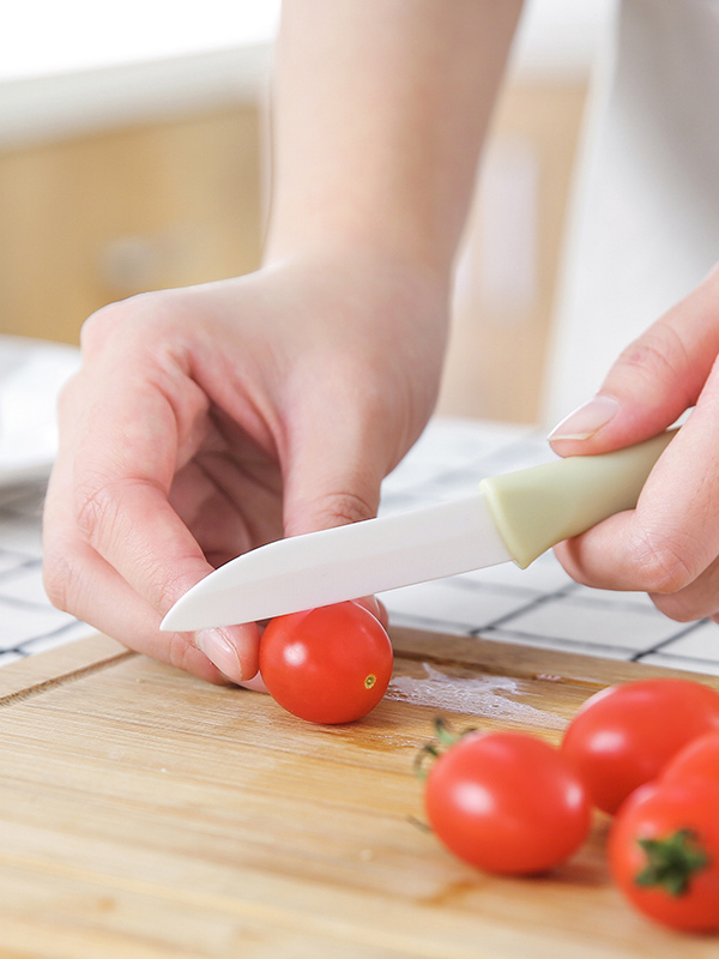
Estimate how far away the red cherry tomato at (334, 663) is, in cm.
60.0
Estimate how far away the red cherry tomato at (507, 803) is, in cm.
53.3
